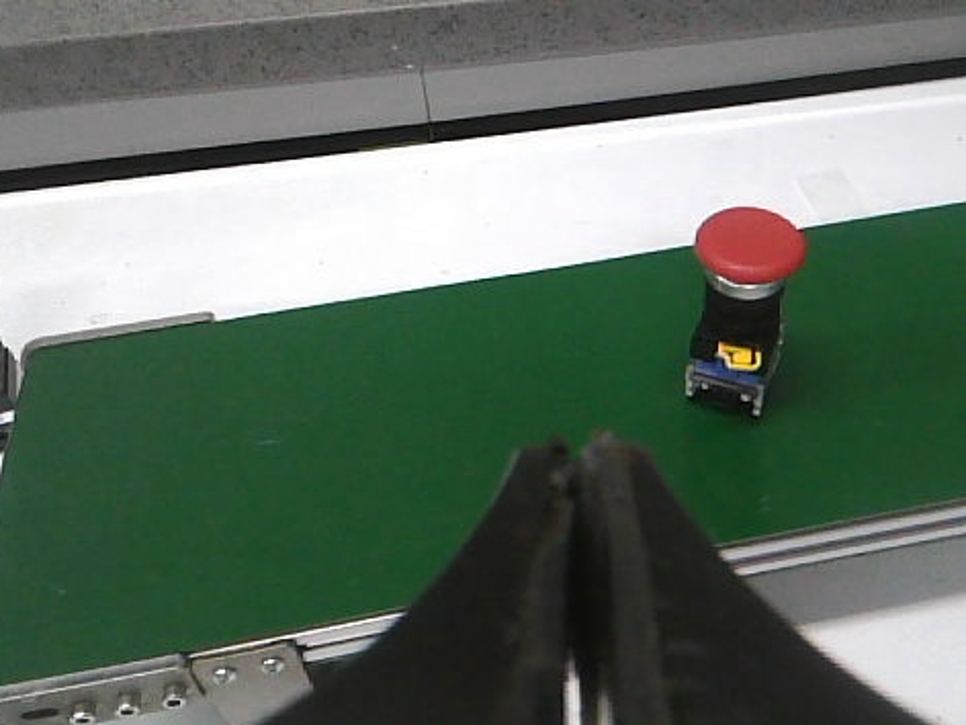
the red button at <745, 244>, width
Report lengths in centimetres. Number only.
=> 3.7
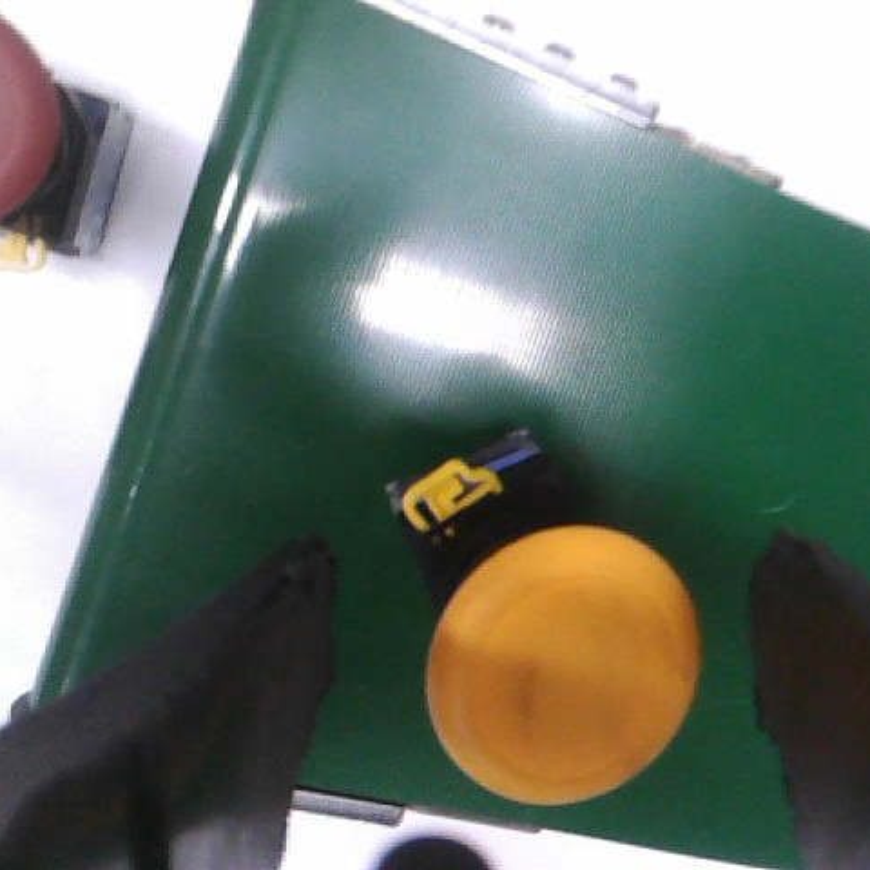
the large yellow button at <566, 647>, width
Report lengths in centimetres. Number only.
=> 4.5
